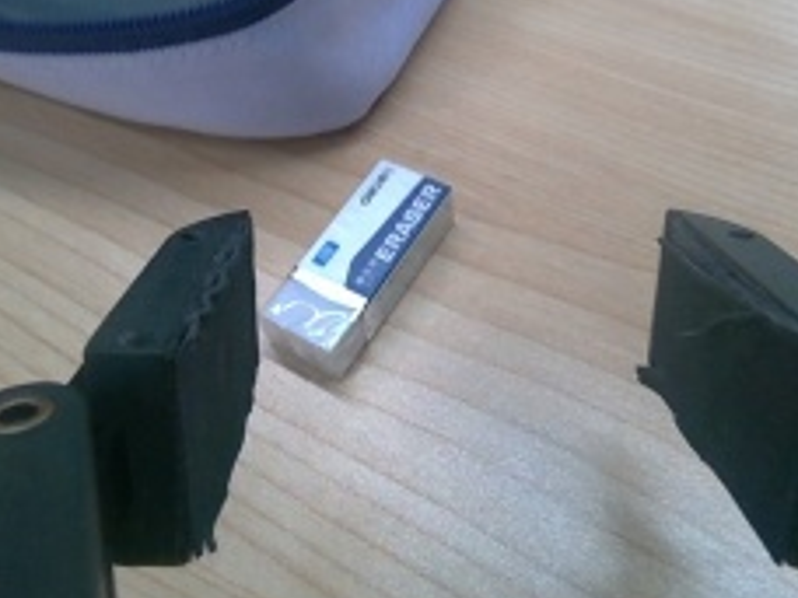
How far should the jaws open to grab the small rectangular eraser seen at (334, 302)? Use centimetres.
About 1.8 centimetres
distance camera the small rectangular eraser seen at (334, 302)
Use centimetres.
About 14.0 centimetres
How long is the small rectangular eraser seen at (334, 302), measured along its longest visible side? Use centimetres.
About 4.6 centimetres
